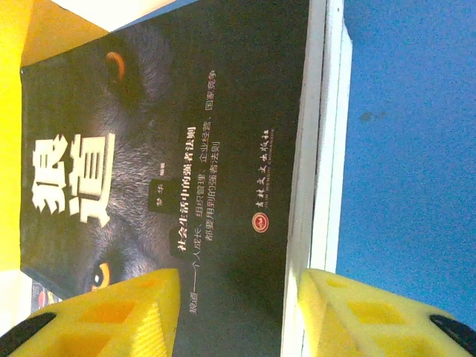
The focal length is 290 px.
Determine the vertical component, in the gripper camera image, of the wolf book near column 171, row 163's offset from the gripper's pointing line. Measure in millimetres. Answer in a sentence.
It's 25 millimeters up.

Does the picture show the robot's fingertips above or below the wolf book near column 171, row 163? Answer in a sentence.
In the picture, the robot's fingertips are below the wolf book near column 171, row 163.

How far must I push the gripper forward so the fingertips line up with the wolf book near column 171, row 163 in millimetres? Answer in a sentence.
That'd be 37 millimeters.

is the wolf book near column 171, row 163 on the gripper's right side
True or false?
False.

